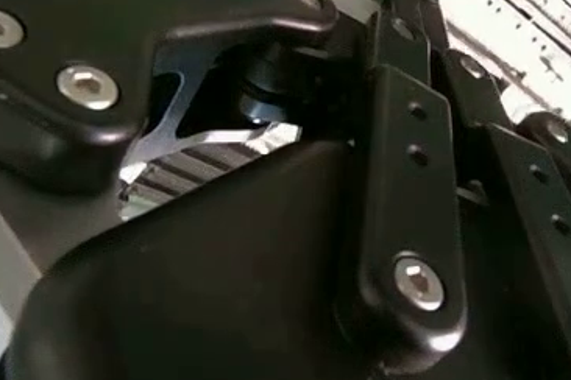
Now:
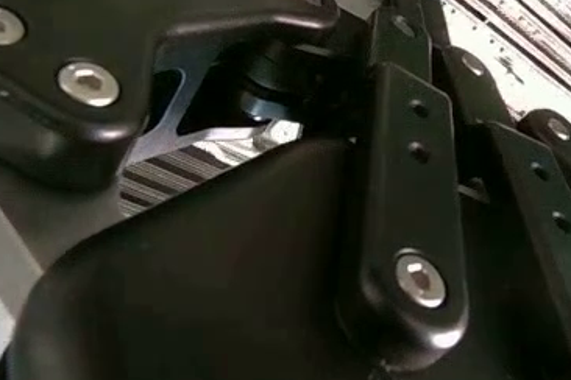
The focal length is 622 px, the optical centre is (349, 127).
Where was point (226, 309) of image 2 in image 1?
on the gripper
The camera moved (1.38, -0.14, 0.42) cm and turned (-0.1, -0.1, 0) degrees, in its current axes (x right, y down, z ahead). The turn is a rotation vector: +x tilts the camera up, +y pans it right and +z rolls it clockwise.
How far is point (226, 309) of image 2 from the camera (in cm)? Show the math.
Same point in image 1: it moves with the camera, so can't triangulate
Depth ≈ 6.4 cm
